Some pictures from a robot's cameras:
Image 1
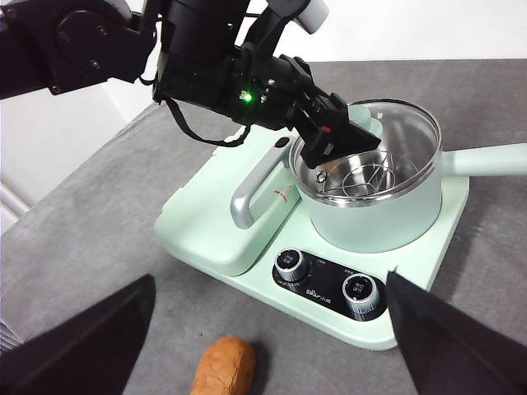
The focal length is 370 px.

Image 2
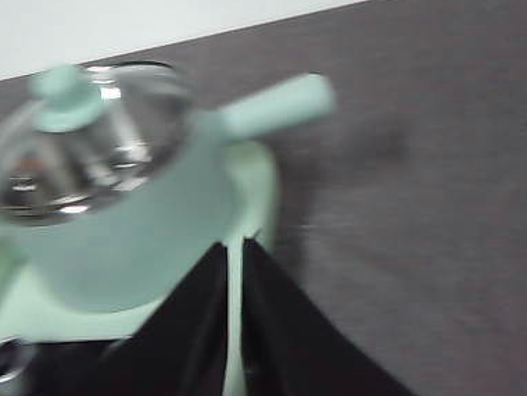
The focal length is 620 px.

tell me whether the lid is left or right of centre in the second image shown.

Left

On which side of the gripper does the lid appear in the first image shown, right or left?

Right

